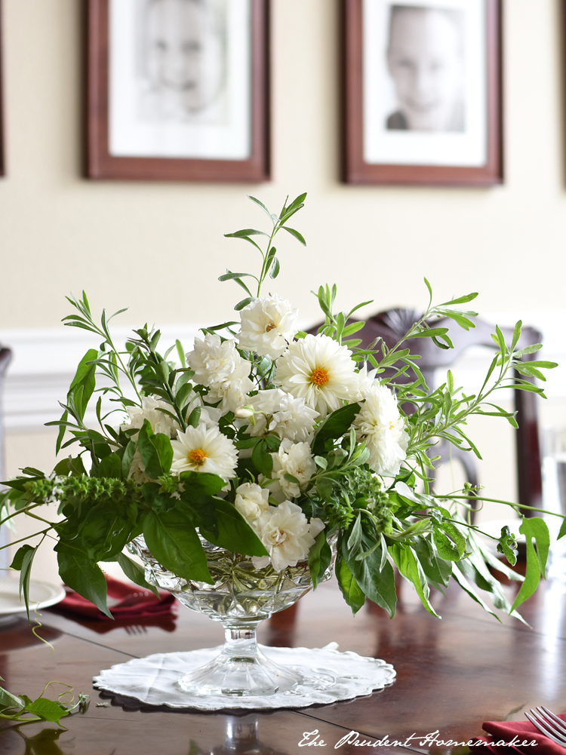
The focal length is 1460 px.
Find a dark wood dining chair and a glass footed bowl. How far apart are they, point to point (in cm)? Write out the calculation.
Dark wood dining chair: pixel (446, 358), depth ≈ 247.1 cm
Glass footed bowl: pixel (236, 617), depth ≈ 143.0 cm
Gap across the image ≈ 41.7 cm
Depth gap = 247.1 - 143.0 = 104.1 cm
Straight-line distance = √(gap across the image² + depth gap²) = √(41.7² + 104.1²) = 112.1 cm
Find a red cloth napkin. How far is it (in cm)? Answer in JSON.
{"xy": [121, 606], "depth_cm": 182.2}
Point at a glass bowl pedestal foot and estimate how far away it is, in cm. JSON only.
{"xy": [239, 667], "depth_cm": 147.4}
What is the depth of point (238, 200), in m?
2.98
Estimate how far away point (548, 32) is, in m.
3.32
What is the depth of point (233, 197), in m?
2.98
